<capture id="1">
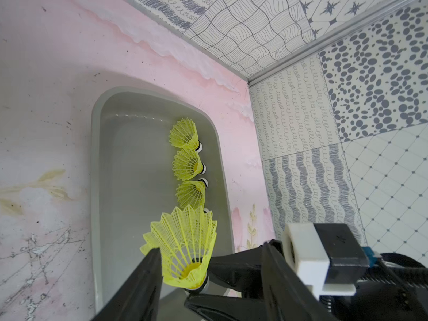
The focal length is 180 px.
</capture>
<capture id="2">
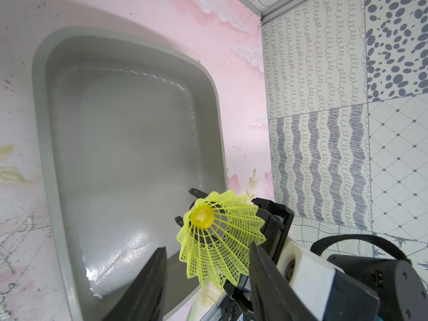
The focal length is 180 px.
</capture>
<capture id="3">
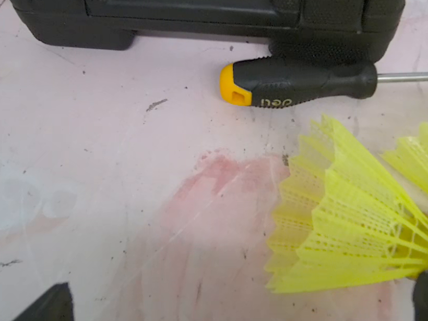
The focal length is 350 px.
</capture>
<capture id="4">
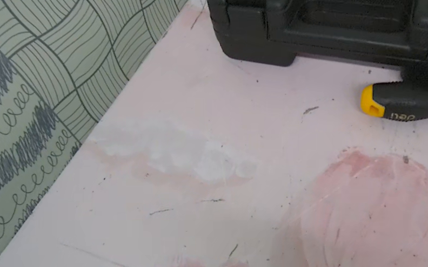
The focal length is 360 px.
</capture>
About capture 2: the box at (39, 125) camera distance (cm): 15
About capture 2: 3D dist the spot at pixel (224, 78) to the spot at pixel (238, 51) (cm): 11
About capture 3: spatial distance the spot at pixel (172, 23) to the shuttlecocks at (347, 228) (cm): 14
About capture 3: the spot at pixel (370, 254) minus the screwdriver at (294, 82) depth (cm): -6
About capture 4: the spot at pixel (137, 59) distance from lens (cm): 44
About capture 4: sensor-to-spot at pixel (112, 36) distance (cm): 41
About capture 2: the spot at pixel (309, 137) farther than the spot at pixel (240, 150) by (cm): 12
